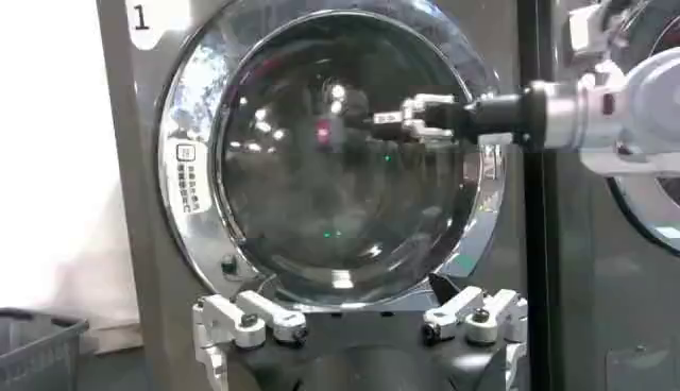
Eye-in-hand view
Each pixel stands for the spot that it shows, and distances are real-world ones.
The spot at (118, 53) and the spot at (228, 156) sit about 20.4 cm from each other.
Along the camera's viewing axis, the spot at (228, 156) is 54.1 cm out.
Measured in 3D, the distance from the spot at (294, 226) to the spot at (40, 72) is 116.9 cm.
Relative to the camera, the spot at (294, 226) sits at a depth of 57.5 cm.
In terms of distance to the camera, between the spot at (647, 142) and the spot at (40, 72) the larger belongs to the spot at (40, 72).
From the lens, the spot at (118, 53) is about 48.8 cm away.
